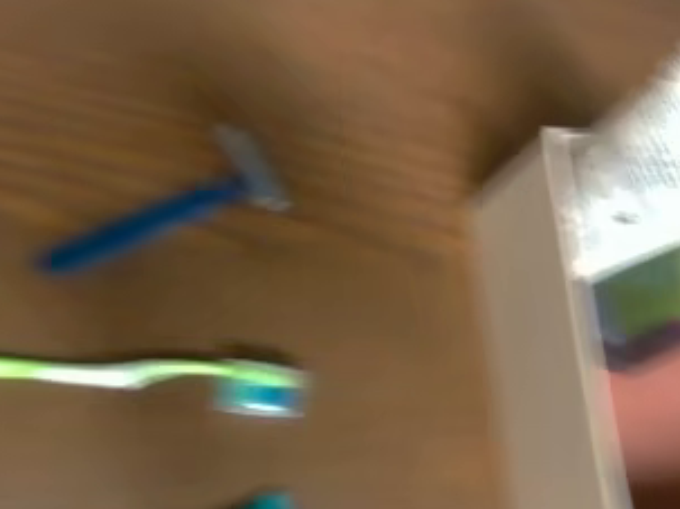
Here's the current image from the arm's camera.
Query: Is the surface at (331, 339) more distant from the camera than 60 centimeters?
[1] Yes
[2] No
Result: [2] No
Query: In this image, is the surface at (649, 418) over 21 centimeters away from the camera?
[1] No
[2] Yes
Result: [2] Yes
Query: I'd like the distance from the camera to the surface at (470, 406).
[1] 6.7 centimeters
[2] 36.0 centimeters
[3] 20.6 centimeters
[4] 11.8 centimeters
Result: [2] 36.0 centimeters
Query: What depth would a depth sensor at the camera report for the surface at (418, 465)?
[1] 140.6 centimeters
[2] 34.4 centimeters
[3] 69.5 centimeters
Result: [2] 34.4 centimeters
